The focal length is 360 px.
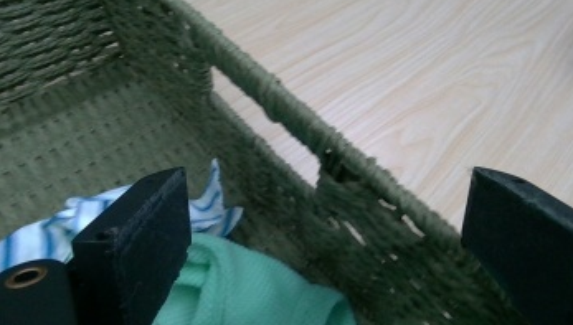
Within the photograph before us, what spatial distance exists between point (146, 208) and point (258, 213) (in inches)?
6.22

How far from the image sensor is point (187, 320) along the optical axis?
18.2 cm

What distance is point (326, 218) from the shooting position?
16.3cm

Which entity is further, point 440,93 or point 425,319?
point 440,93

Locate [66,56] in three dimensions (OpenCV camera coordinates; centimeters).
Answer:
(-16.9, -8.1, 27.9)

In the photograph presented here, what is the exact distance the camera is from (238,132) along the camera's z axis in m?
0.19

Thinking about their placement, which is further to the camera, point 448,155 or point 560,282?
point 448,155

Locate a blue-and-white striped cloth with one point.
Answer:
(53,230)

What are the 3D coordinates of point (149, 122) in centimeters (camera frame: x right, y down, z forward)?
(-10.2, -2.9, 26.9)

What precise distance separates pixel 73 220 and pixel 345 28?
0.30 m

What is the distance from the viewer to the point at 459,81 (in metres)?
0.32

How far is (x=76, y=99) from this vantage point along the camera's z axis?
28.0 cm

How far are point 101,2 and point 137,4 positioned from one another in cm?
8.7

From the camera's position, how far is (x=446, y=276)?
0.387ft

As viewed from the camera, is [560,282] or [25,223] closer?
[560,282]

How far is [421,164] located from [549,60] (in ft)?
0.69

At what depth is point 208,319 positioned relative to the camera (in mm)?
174

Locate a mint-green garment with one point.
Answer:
[260, 306]

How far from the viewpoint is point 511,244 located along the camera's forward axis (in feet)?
0.25
